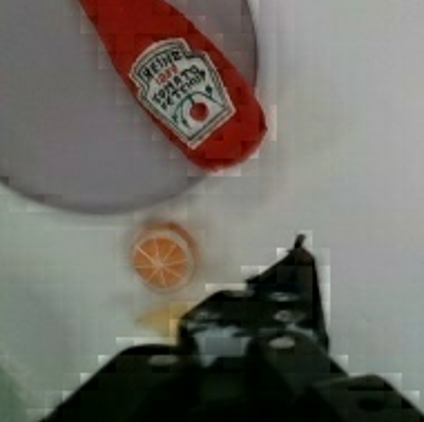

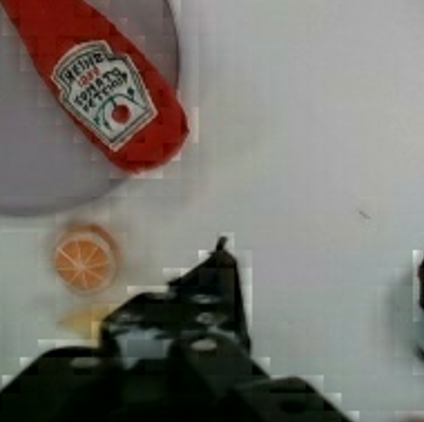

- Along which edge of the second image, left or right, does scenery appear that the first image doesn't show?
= right
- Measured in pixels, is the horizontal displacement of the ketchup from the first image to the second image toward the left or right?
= left
